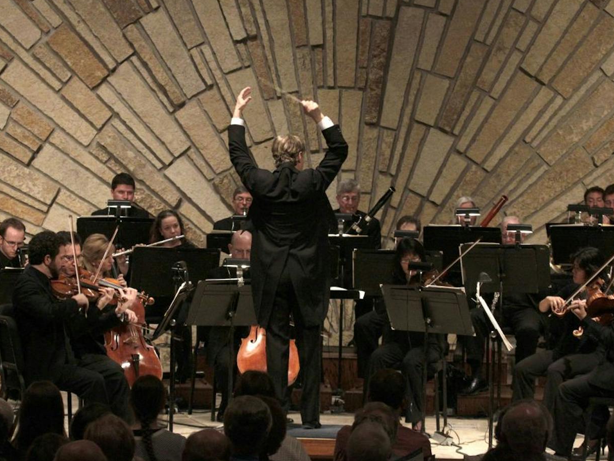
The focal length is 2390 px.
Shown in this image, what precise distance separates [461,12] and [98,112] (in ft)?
8.88

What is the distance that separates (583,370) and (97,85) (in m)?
6.13

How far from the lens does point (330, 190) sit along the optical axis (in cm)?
1749

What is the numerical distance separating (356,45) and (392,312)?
5.82 m

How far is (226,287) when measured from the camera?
37.9 ft

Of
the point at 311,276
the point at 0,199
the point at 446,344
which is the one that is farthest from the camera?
the point at 0,199

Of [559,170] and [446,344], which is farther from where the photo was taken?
[559,170]

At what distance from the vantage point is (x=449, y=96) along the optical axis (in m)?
17.4

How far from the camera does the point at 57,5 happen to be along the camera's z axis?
16723 mm

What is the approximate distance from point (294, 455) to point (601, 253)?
4.64 meters

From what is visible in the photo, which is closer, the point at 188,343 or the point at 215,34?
the point at 188,343

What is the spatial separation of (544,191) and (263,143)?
6.84 feet

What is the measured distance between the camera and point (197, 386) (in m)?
14.0

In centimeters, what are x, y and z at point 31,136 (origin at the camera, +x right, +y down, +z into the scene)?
(-193, -66, 1674)

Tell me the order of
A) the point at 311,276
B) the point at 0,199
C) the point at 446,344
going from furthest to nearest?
the point at 0,199
the point at 446,344
the point at 311,276

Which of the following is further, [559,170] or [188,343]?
[559,170]

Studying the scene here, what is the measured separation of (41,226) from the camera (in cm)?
1676

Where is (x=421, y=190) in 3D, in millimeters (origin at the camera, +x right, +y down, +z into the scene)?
(841, -293, 17520)

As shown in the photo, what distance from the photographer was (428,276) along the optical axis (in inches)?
510

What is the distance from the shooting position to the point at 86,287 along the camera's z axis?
11.4 meters

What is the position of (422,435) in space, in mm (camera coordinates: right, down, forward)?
(402, 712, 8300)

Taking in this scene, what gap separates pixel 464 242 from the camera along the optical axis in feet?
44.4

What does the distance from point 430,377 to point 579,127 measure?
4.42 meters
